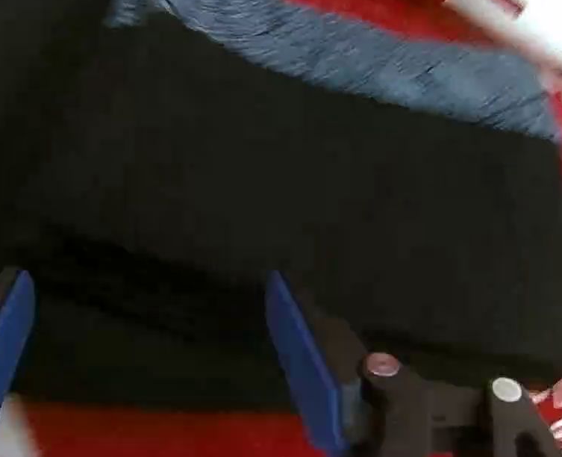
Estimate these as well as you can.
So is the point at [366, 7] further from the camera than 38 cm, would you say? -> No
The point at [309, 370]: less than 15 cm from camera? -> Yes
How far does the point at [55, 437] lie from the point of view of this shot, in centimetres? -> 13.4 cm
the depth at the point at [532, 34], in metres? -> 0.279 m
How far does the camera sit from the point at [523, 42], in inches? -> 11.2 in
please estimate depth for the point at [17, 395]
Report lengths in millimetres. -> 131 mm
